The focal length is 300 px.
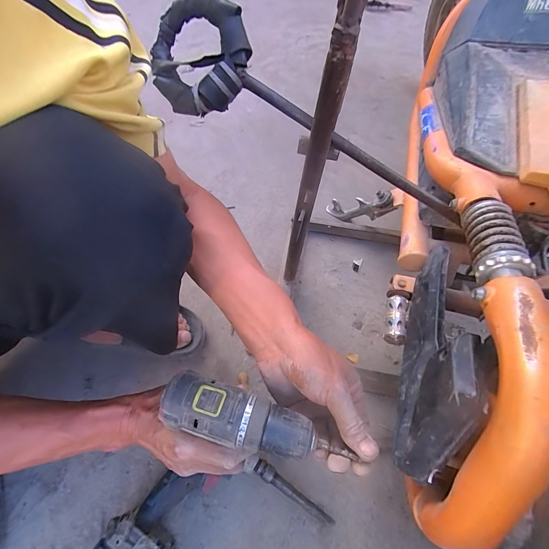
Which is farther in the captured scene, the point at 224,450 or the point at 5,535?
the point at 5,535

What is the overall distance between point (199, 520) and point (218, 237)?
15.94 inches

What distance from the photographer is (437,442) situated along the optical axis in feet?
0.852

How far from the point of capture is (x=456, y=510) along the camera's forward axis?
236 mm

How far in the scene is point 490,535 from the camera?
221 millimetres

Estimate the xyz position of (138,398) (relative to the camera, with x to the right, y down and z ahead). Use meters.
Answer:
(-0.150, 0.137, 0.317)

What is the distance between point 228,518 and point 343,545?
166 mm

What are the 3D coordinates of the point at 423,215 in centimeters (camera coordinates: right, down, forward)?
(23.9, -9.5, 48.8)

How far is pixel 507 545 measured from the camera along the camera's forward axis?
26.1 centimetres

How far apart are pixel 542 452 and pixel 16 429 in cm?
43.6

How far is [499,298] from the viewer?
25.4 centimetres

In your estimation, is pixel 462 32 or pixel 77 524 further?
pixel 462 32

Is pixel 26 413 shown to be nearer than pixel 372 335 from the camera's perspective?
Yes

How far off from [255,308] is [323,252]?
399 mm

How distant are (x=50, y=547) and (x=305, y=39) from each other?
155.6 cm

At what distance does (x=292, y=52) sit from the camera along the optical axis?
3.690ft

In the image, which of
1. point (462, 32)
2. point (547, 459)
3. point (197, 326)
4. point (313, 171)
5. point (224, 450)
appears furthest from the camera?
point (462, 32)

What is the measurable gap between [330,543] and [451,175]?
0.536m

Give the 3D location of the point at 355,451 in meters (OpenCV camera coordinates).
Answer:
(0.071, 0.155, 0.258)

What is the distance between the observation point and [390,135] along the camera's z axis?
2.971ft

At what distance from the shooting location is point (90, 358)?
0.514 m

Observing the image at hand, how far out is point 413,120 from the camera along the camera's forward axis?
627mm

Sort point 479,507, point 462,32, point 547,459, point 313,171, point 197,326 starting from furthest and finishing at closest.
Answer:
point 462,32 → point 197,326 → point 313,171 → point 479,507 → point 547,459
